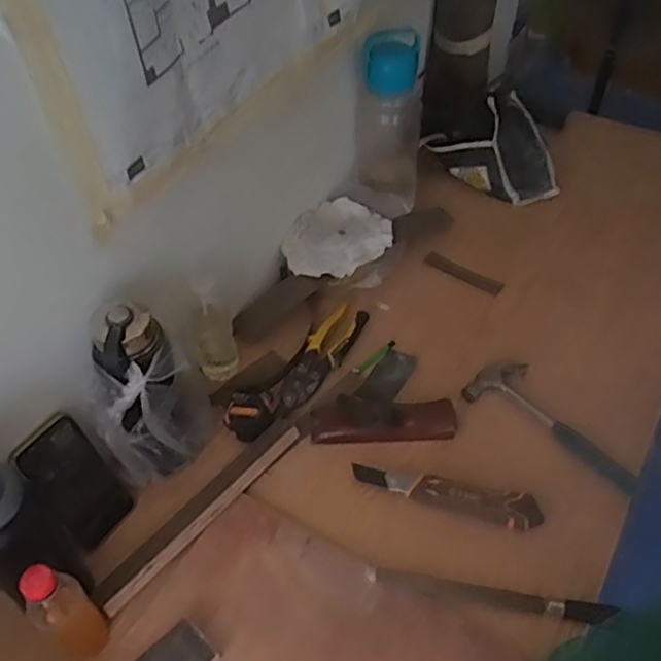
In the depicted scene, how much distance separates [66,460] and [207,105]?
436mm

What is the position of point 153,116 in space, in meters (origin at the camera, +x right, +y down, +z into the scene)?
(-0.181, -0.219, 0.692)

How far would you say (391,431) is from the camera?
895mm

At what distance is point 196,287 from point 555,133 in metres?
0.923

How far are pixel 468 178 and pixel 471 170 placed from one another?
2.0cm

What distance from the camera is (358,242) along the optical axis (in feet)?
3.418

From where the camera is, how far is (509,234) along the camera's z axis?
1261 mm

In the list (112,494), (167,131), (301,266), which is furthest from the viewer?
(301,266)

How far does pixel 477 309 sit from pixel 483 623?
0.485 m

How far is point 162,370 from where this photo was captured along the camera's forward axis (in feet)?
2.444

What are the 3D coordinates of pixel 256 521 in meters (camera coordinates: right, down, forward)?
(-0.090, 0.234, 0.828)

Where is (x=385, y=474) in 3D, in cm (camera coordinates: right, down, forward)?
(7.0, 18.1, 85.3)

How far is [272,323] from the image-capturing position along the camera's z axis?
3.440ft

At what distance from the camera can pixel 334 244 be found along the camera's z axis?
3.404ft

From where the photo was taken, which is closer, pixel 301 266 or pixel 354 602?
pixel 354 602

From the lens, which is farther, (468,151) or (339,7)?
(468,151)

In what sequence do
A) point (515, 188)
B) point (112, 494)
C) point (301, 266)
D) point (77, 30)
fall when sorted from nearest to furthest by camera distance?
point (77, 30) < point (112, 494) < point (301, 266) < point (515, 188)

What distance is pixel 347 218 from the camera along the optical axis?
1104 mm

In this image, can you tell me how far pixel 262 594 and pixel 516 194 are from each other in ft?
2.607

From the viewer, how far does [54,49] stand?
1.877 feet

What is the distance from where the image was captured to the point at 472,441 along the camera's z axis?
2.981ft

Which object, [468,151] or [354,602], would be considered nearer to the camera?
[354,602]

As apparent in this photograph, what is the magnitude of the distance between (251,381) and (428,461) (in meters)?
0.267
